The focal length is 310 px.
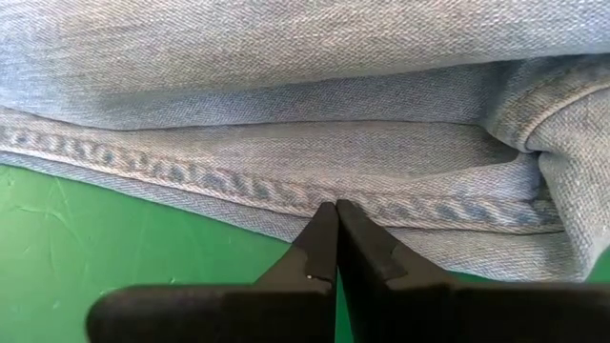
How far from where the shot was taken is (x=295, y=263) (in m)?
0.064

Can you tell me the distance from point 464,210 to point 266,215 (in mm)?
59

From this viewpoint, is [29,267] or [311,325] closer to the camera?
[311,325]

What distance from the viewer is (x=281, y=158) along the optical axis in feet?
0.333

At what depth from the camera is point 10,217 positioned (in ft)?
0.341

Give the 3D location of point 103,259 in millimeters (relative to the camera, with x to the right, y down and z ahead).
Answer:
(-65, 28, 98)

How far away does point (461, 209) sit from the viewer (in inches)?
3.53

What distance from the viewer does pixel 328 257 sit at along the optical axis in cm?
6.7

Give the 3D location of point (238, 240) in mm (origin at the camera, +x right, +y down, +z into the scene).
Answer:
(-20, 21, 95)

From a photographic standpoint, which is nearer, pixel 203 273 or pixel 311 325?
pixel 311 325

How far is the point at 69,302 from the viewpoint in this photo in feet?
0.310

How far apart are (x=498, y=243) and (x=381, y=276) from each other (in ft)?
0.161

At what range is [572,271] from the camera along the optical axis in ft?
0.278

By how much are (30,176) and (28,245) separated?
24 mm

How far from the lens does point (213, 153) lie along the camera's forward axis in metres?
0.103

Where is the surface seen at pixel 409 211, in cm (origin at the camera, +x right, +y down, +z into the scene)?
(3.1, 1.2, 9.2)

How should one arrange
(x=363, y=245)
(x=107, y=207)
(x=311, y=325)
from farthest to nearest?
(x=107, y=207) > (x=363, y=245) > (x=311, y=325)

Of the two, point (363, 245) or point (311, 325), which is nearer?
point (311, 325)

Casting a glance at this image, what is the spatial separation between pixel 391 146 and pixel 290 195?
0.120 ft

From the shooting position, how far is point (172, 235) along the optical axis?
0.098m

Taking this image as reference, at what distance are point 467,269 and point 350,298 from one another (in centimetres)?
3.5

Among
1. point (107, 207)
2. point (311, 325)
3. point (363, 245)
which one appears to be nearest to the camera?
point (311, 325)

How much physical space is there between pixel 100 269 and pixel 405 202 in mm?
98
